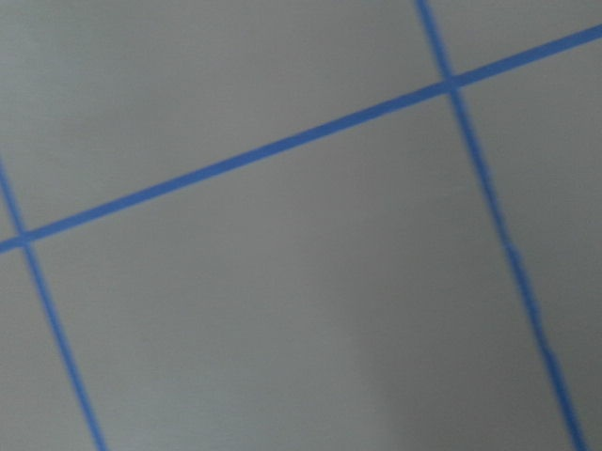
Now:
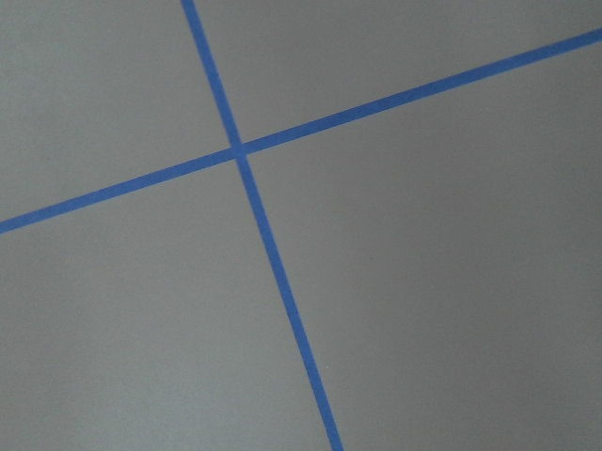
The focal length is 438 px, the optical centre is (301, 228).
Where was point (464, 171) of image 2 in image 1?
[202, 264]
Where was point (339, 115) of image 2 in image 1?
[87, 214]
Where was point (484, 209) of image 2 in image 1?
[224, 299]
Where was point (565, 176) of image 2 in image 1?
[297, 266]
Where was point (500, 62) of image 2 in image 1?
[228, 160]
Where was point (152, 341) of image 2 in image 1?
out of view
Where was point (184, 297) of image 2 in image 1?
out of view
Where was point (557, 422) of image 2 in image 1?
out of view
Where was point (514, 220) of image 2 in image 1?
[253, 309]
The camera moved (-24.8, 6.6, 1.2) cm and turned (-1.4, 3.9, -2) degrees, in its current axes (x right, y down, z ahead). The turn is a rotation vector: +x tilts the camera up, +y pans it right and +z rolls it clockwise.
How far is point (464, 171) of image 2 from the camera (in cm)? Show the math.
Same point in image 1: (202, 264)
Lens distortion: small
Without the rotation = (202, 264) rotated by (1.4, -3.9, 2) degrees = (169, 250)
Parallax in x = 169 - 464 = -295 px
Pixels from centre = 169 - 301 = -132 px
Depth = (focal length · move right - pixels from centre · move ahead) / parallax = (438 · (-24.8) - (-132) · 1.2) / (-295) = (-10862.4 - (-158.4)) / (-295) = -10704 / (-295) = 36.3 cm
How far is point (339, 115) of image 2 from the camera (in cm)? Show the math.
Same point in image 1: (87, 214)
Lens distortion: small
Without the rotation = (87, 214) rotated by (1.4, -3.9, 2) degrees = (49, 194)
Parallax in x = 49 - 339 = -290 px
Pixels from centre = 49 - 301 = -252 px
Depth = (focal length · move right - pixels from centre · move ahead) / parallax = (438 · (-24.8) - (-252) · 1.2) / (-290) = (-10862.4 - (-302.4)) / (-290) = -10560 / (-290) = 36.4 cm
